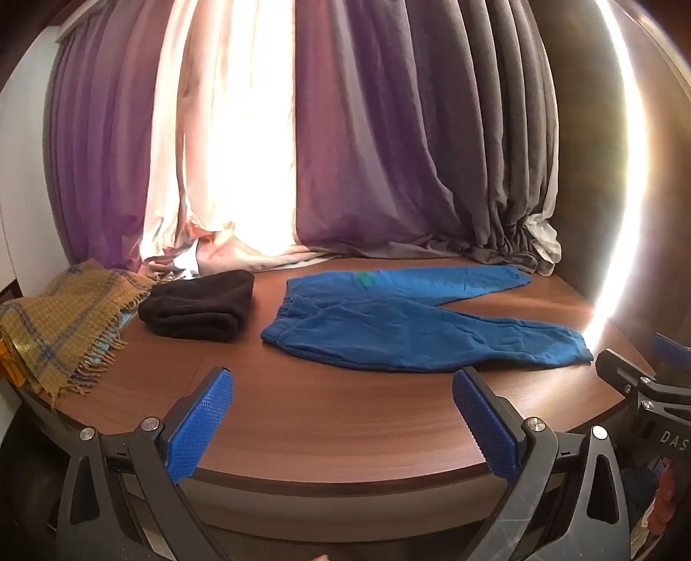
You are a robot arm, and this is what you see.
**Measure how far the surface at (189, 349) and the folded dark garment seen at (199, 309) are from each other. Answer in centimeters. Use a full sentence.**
A straight line from the surface at (189, 349) to the folded dark garment seen at (199, 309) would be 7.7 centimeters long.

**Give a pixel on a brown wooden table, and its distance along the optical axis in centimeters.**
(324, 414), 30.4 centimeters

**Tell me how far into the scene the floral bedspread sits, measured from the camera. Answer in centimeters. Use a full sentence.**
There isn't a floral bedspread in this view.

